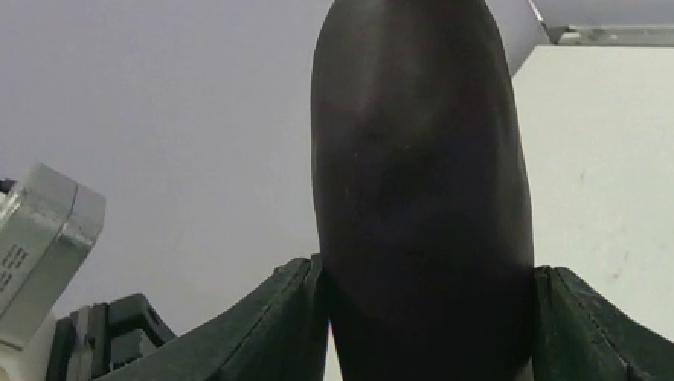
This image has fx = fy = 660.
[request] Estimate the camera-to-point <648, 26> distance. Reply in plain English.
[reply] I'd estimate 73.8 cm.
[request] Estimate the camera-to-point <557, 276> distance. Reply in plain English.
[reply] I'd estimate 12.5 cm.
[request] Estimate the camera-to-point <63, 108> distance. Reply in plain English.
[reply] I'd estimate 60.0 cm.
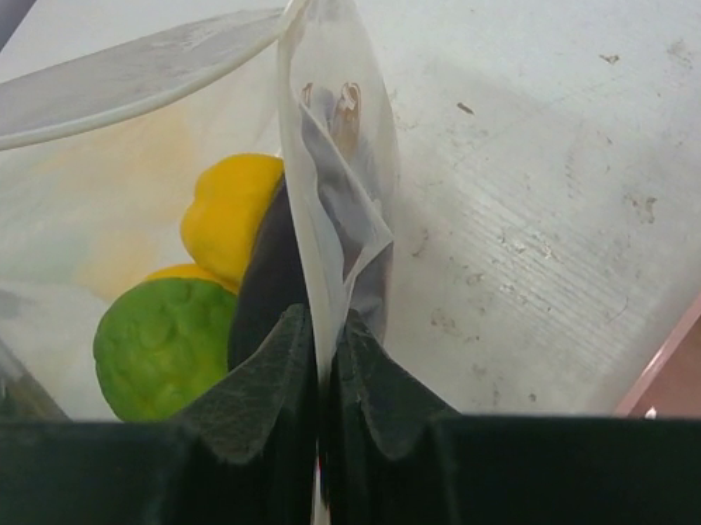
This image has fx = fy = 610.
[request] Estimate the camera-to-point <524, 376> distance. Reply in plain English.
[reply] I'd estimate 36.2 cm.
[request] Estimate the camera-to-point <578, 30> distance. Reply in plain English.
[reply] I'd estimate 38.4 cm.
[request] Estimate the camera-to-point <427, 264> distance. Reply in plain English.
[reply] I'd estimate 39.0 cm.
